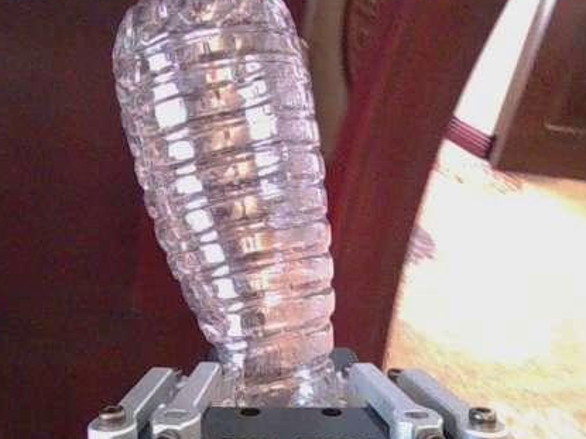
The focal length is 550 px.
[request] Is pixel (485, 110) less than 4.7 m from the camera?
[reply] yep
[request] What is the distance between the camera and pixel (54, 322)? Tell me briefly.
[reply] Roughly 0.74 m from the viewpoint.
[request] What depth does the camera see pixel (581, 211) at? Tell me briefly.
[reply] I'd say 1.73 m.
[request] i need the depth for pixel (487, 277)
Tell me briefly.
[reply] Estimated at 1.24 m.
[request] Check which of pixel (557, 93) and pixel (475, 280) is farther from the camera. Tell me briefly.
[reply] Pixel (557, 93), I'd say.
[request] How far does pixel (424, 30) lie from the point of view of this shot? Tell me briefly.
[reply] Somewhere near 0.34 m.
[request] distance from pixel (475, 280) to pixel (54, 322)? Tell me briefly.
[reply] They're about 0.87 m apart.
